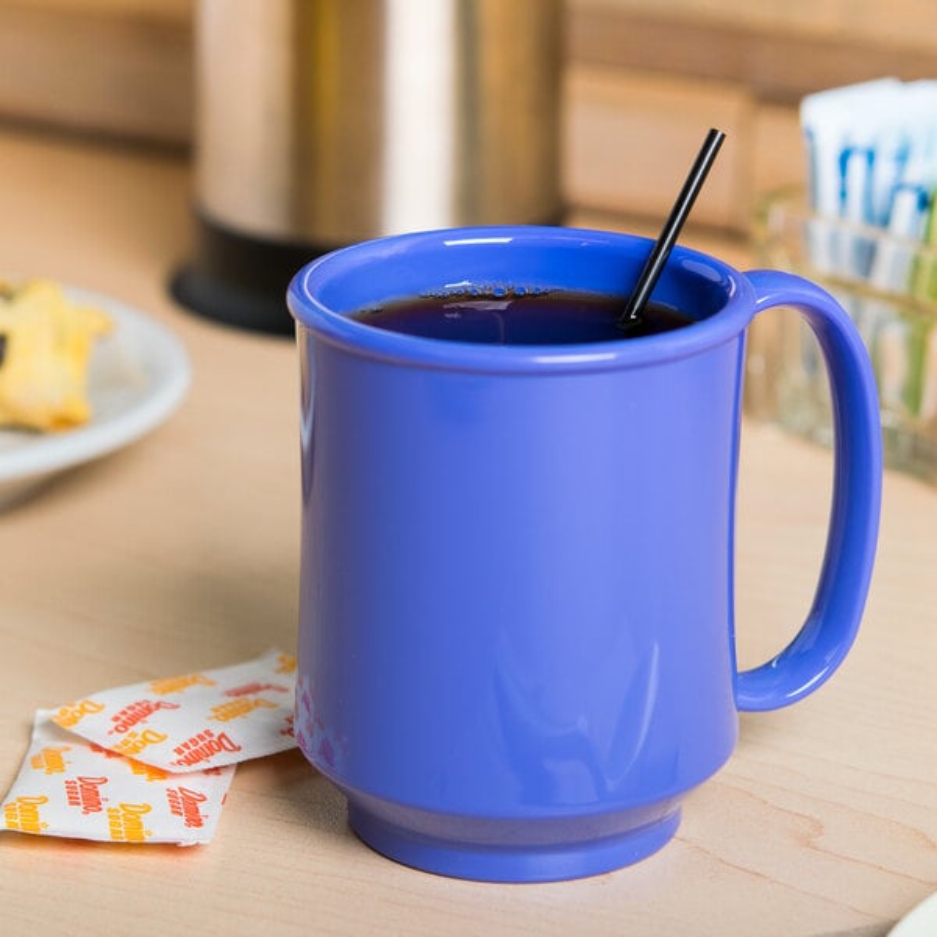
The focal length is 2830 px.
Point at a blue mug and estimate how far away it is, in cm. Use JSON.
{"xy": [542, 550], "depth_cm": 47.2}
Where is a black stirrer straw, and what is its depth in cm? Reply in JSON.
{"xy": [670, 230], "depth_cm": 49.7}
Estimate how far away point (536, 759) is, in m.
0.482
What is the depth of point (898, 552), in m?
0.638
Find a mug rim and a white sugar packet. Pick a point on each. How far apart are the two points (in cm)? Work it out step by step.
Mug rim: at (513, 353), depth ≈ 45.8 cm
White sugar packet: at (192, 716), depth ≈ 54.7 cm
Offset in the image plane ≈ 9.0 cm
Depth offset = 54.7 - 45.8 = 8.9 cm
Straight-line distance = √(offset in the image plane² + depth offset²) = √(9.0² + 8.9²) = 12.7 cm
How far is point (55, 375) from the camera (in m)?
0.668
